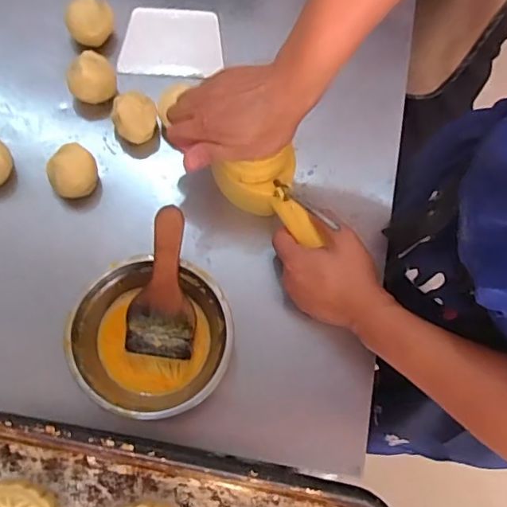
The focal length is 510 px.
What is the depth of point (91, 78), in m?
0.589
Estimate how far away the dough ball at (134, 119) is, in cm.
60.7
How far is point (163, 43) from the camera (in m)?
0.648
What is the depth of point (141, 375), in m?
0.522
